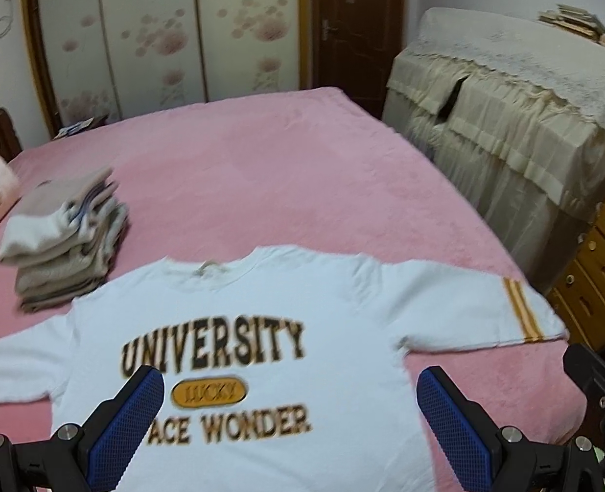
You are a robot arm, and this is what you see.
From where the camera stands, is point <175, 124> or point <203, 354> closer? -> Going with point <203, 354>.
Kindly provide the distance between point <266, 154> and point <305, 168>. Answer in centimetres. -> Around 14.9 centimetres, point to point.
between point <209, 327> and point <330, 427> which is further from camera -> Point <209, 327>.
